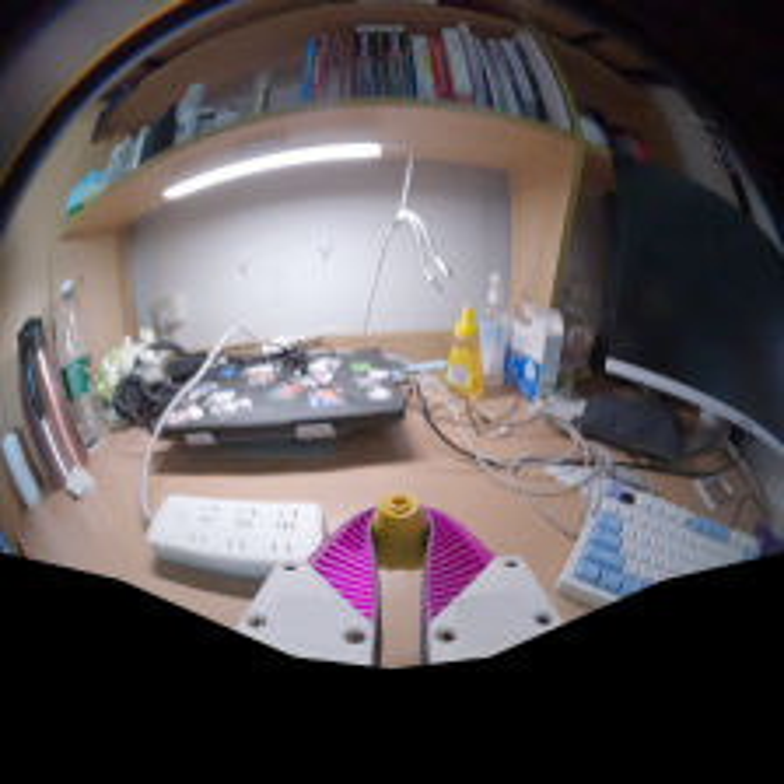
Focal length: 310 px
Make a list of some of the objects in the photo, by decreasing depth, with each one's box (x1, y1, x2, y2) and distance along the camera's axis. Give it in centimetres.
1. clear plastic water bottle: [480, 273, 508, 388], 52.1 cm
2. yellow bottle: [444, 304, 483, 399], 49.0 cm
3. blue and white box: [504, 301, 564, 399], 47.0 cm
4. black laptop with stickers: [161, 350, 406, 444], 39.8 cm
5. white power strip: [147, 494, 326, 578], 21.2 cm

